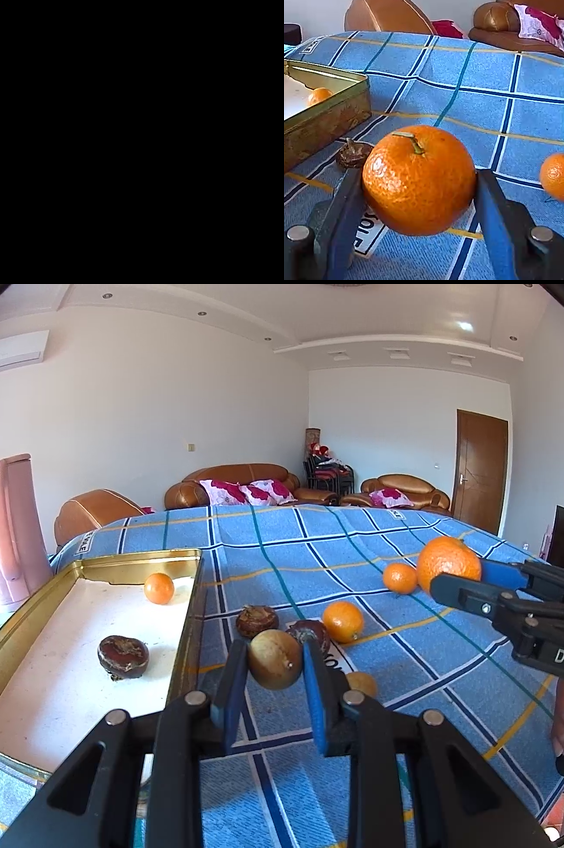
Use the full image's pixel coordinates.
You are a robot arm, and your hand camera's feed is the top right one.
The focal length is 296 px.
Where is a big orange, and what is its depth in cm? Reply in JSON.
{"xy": [418, 180], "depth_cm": 9.9}
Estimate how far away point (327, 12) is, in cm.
242.4
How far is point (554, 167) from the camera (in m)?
0.225
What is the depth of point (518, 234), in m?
0.076
